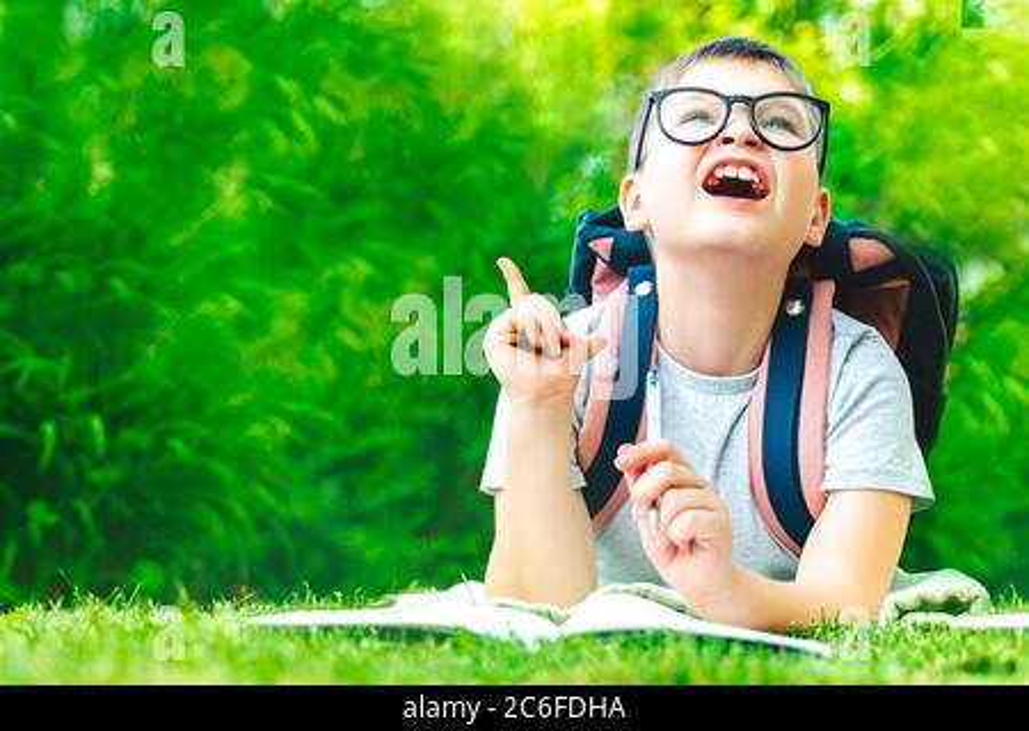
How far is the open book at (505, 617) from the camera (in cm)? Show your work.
Opposite edges: (248, 621), (820, 643)
Real size ~ 35.3 cm
Apparent size = sqrt((820 - 248)**2 + (643 - 621)**2) = 572 px
Focal length ~ 4580 px
Depth = focal length * real size / apparent size = 4580 * 35.3 / 572 = 282.6 cm
